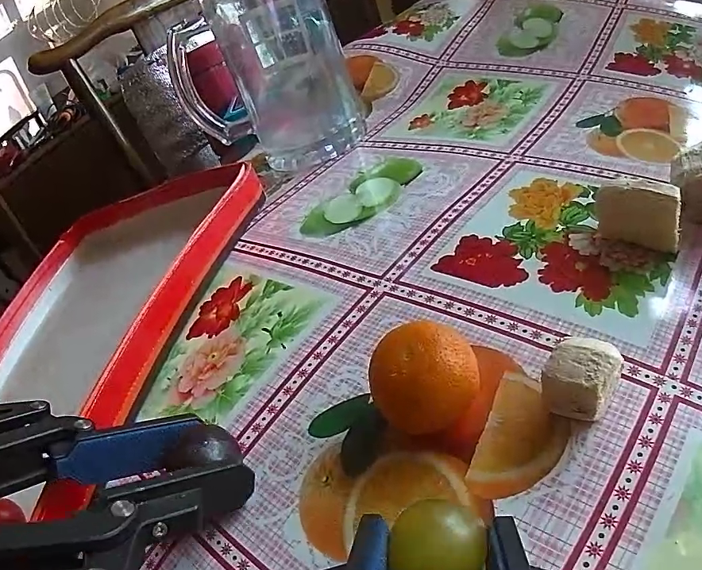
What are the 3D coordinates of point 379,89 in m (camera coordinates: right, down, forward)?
(0.018, -0.169, 0.395)

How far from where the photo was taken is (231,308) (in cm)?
24.1

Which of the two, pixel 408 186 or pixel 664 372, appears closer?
pixel 664 372

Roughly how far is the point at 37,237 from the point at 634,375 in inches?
50.39

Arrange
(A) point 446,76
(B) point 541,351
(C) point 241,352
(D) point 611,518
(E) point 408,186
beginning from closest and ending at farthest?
(D) point 611,518 < (B) point 541,351 < (C) point 241,352 < (E) point 408,186 < (A) point 446,76

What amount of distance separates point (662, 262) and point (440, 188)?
4.93 inches

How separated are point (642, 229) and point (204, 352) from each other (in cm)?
19.9

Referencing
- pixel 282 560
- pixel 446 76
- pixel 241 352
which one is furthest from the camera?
pixel 446 76

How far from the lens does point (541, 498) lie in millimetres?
119

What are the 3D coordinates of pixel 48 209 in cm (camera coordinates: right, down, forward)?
(-74.8, -22.9, 104.1)

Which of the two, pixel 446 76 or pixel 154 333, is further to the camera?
pixel 446 76

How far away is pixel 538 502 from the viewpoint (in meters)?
0.119

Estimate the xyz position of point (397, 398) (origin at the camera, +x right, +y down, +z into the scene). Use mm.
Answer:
(13, 33, 139)

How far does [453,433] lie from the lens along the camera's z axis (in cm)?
14.6

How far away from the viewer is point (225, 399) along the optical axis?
0.193 meters

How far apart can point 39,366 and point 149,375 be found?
5.50 inches

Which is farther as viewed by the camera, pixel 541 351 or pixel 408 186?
pixel 408 186

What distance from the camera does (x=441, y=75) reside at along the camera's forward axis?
384mm

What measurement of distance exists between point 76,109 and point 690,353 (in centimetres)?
135.6

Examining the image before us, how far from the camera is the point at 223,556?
139mm

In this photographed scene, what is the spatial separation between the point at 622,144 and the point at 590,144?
2.0cm

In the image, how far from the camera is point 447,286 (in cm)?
19.9

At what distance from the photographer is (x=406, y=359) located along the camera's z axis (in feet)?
0.456
